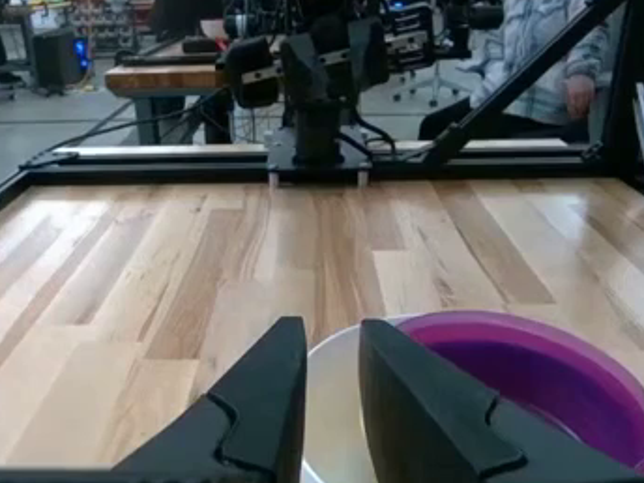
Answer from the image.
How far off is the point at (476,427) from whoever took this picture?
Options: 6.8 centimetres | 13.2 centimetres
6.8 centimetres
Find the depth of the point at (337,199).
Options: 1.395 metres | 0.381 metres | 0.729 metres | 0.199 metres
0.729 metres
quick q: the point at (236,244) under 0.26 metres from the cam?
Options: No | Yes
No
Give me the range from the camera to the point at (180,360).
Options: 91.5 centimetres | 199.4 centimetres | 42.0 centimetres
42.0 centimetres
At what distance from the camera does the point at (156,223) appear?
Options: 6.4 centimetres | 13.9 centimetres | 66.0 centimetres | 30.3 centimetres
66.0 centimetres
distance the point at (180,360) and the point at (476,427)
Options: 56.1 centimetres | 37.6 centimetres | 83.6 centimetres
37.6 centimetres
